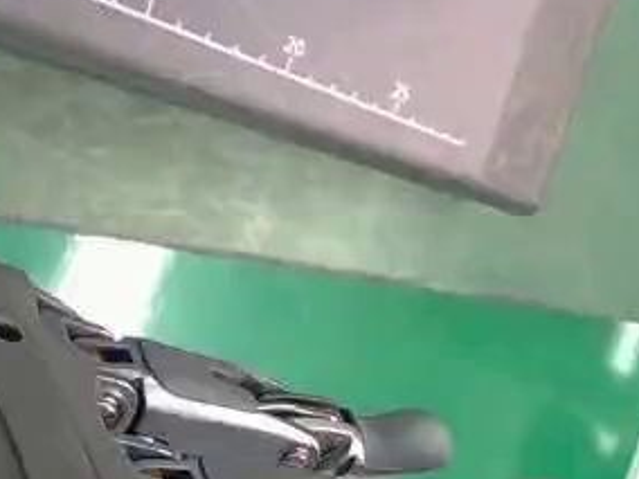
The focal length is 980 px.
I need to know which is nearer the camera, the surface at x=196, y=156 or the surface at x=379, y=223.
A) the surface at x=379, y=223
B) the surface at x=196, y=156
B
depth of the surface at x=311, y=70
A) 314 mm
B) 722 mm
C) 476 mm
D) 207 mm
A
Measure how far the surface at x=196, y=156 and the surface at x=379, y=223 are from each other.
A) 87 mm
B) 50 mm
A
